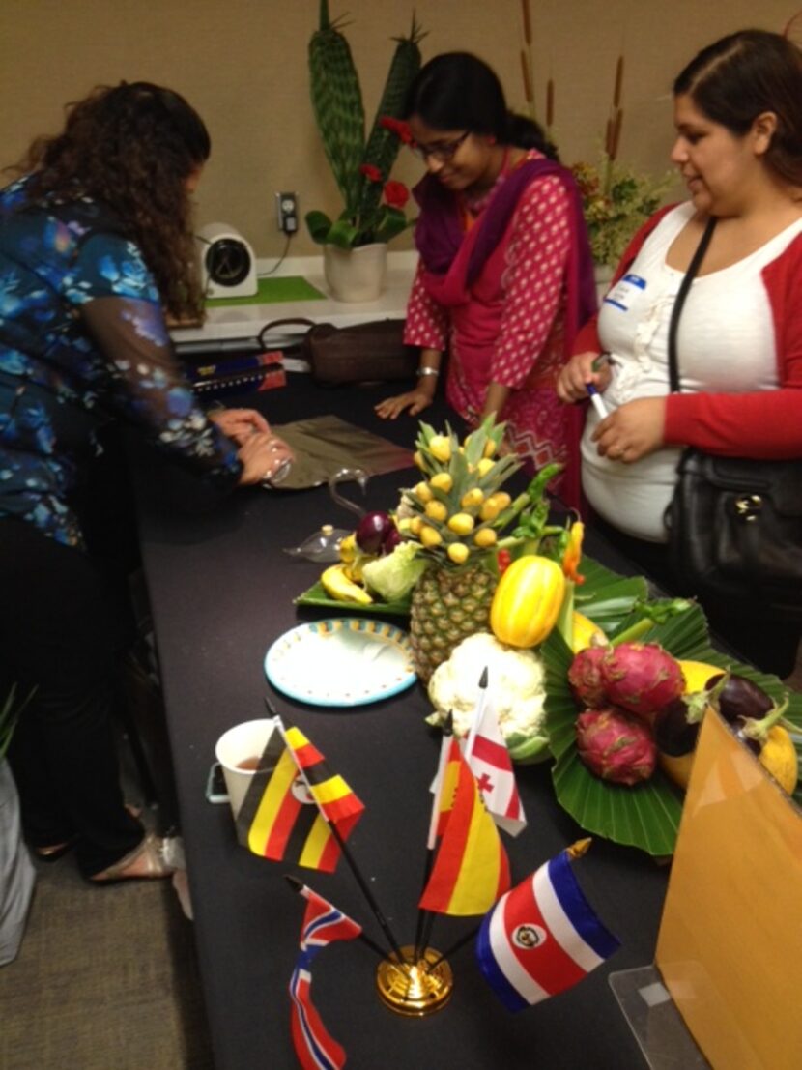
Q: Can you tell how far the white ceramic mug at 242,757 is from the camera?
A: approximately 57.3 inches
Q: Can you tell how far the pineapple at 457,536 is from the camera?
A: approximately 60.1 inches
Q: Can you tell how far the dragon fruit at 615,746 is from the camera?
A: approximately 55.3 inches
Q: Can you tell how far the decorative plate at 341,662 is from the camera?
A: approximately 67.5 inches
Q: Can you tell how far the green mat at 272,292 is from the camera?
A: approximately 136.4 inches
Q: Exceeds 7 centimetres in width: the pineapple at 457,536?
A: yes
